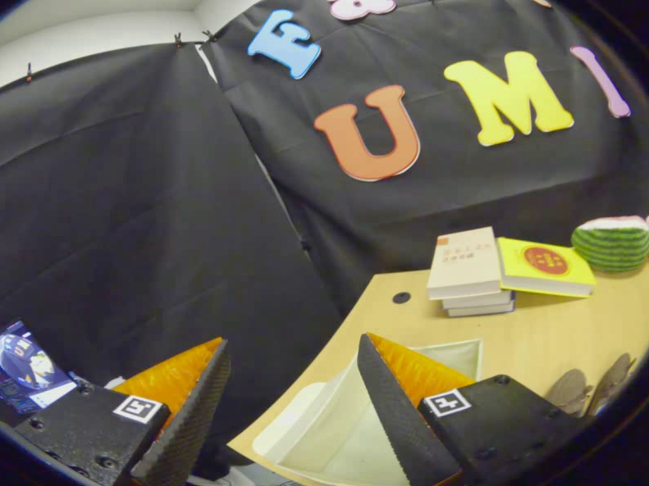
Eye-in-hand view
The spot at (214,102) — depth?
36.1 inches
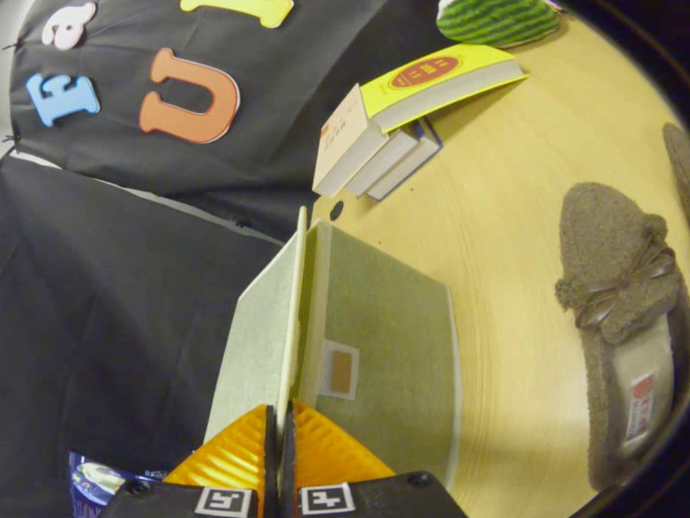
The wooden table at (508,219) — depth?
11.6 inches
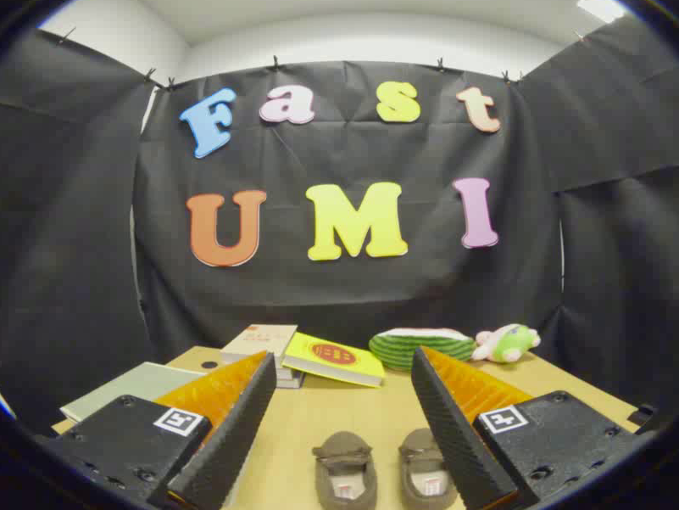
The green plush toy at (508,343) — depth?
24.9 inches
